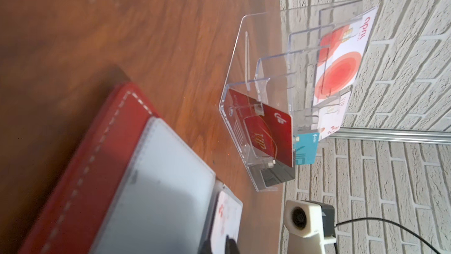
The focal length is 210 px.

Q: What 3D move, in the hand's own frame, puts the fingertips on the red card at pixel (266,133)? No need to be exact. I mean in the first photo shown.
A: Right by 2 inches, up by 0 inches and forward by 4 inches.
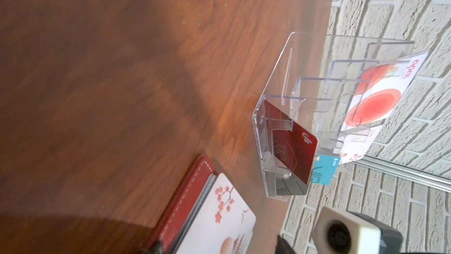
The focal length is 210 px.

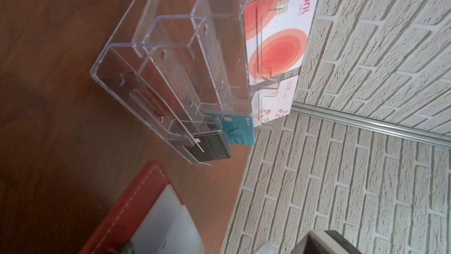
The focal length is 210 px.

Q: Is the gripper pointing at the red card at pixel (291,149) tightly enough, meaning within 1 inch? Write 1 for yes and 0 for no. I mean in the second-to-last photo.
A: 0
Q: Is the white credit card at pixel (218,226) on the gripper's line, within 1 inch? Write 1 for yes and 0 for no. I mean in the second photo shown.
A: 1
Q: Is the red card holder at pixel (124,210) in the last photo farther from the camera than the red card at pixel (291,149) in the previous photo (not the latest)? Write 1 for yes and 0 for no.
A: 0
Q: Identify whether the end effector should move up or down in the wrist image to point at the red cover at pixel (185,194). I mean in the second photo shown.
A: Up.
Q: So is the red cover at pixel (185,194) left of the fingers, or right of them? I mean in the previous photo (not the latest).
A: Left.
